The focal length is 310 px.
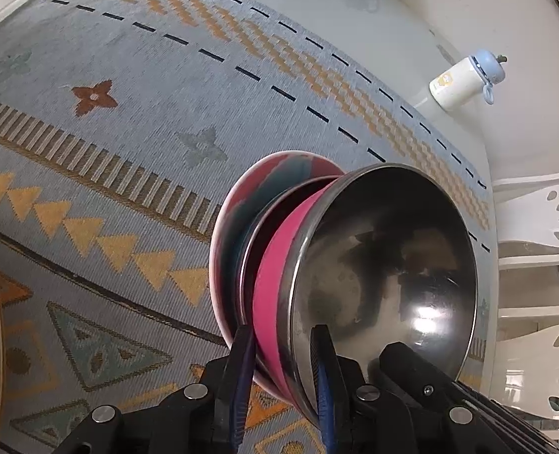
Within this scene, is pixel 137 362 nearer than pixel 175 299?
Yes

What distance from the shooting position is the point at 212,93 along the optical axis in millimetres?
246

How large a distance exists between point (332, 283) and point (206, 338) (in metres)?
0.09

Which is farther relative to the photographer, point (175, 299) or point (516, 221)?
point (516, 221)

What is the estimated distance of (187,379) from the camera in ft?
0.56

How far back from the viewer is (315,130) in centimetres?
28.7

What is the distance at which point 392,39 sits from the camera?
48.2 cm

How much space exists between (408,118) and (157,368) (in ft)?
1.37

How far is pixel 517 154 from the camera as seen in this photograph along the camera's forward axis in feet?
3.15

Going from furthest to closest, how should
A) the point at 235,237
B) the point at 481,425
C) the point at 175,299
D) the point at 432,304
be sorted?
the point at 175,299
the point at 432,304
the point at 235,237
the point at 481,425

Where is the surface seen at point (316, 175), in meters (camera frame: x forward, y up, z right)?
(0.168, 0.028, 0.020)

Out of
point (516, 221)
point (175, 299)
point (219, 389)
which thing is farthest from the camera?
point (516, 221)

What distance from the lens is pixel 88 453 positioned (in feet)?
0.16

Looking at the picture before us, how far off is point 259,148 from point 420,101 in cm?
33.5

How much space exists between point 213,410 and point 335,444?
0.03 metres

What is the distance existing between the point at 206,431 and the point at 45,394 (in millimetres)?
146

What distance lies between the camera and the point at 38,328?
13.6 centimetres

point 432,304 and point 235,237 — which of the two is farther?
point 432,304

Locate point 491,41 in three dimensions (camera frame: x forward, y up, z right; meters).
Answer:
(0.652, 0.602, 0.651)

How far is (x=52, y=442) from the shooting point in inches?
4.44

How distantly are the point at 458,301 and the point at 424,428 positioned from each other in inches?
4.26

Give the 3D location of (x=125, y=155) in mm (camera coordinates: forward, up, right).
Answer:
(195, 53, -109)

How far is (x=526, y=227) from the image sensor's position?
0.83m
